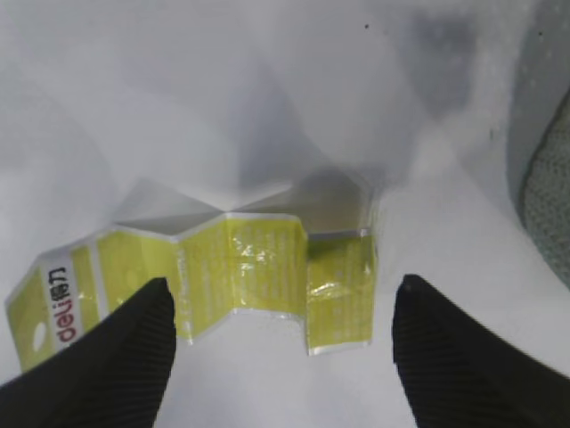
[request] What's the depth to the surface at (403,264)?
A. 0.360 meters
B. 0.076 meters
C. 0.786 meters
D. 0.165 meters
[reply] D
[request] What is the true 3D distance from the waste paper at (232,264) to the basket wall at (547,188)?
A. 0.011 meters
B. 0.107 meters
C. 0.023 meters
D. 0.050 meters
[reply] B
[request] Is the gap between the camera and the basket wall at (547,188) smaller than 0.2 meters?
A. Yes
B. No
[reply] A
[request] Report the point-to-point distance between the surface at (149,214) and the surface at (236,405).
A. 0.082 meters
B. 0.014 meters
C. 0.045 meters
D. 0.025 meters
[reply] A
